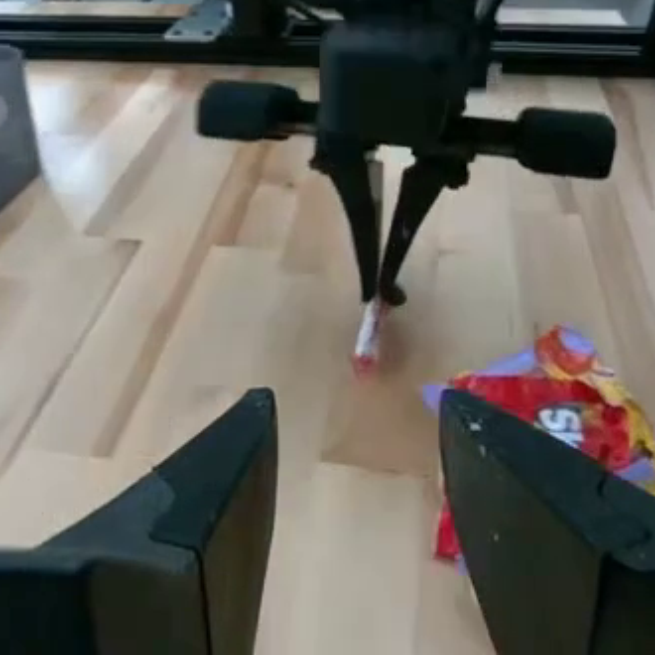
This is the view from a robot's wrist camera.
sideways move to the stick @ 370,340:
0.9in to the right
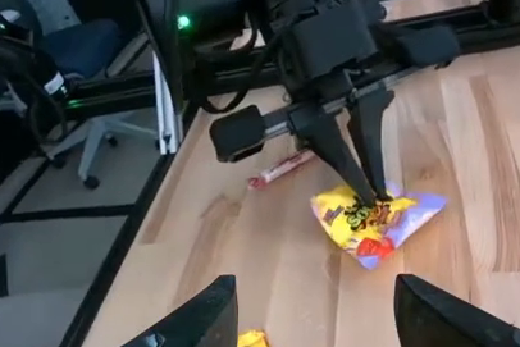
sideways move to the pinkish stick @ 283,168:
0.6in to the left
